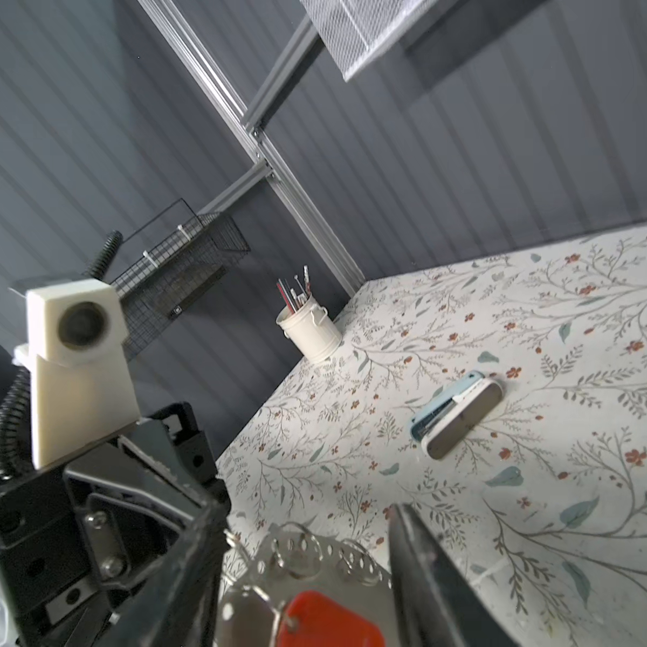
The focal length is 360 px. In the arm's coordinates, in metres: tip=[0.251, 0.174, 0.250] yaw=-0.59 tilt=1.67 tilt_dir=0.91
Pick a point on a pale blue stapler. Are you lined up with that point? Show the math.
Pale blue stapler: at (459, 414)
Spot straight below the gripper: below the image
Gap right in the image: about 0.048 m
Gap up in the image: about 0.255 m
Image right, in the arm's axes = (cos(yaw), sin(yaw)) = (cos(-0.59), sin(-0.59)) = (0.831, -0.556)
Image up, in the arm's axes = (-sin(yaw), cos(yaw)) = (0.556, 0.831)
Move = gap right * image right + gap up * image up = 0.048 * (0.831, -0.556) + 0.255 * (0.556, 0.831) = (0.182, 0.185) m
Goal = tip + move = (0.251, 0.174) + (0.182, 0.185) = (0.433, 0.359) m
Distance to move = sqrt(0.182^2 + 0.185^2) = 0.260 m
Lined up (within 0.02 m)? 0.260 >= 0.02, so no
